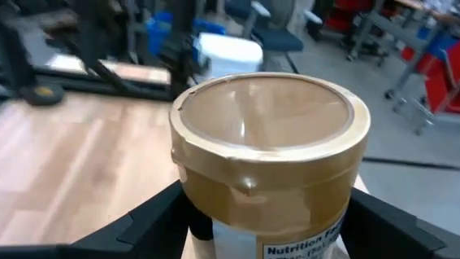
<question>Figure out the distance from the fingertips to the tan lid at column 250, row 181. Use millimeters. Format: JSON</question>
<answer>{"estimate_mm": 49}</answer>
